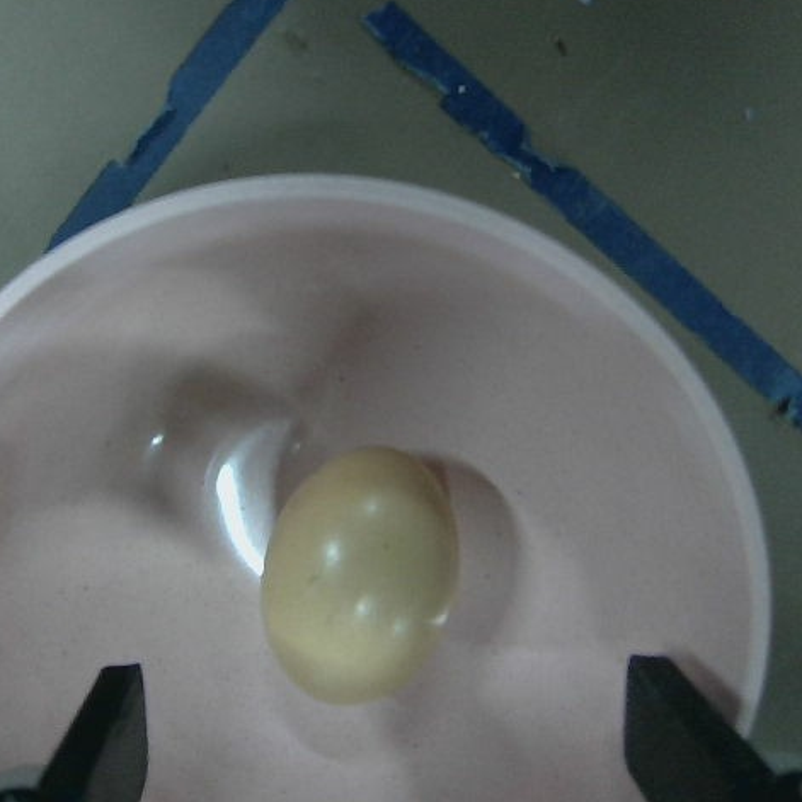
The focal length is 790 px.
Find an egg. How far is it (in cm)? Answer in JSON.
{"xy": [360, 559], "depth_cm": 16.2}
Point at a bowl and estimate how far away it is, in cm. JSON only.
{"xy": [103, 448], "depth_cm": 17.4}
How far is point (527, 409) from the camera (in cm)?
16.9
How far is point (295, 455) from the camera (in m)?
0.189
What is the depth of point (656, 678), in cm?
13.5
